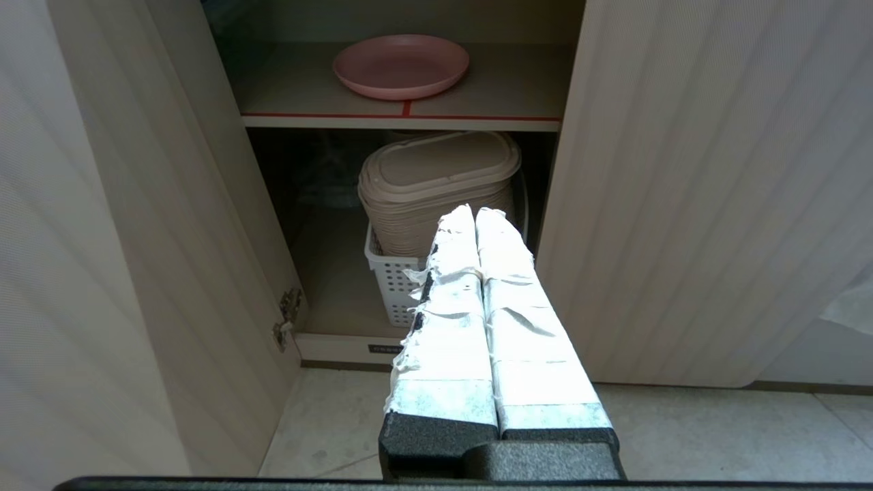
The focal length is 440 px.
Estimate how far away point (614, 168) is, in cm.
46.9
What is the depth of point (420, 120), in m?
0.57
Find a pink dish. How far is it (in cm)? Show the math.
Location: (401, 66)
Endpoints: (333, 67), (468, 67)
Apparent size = 468 - 333 = 135 px
Physical size ≈ 19.2 cm
Depth = focal length × physical size / apparent size = 440 × 19.2 / 135 = 62.6 cm
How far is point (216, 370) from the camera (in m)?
0.54
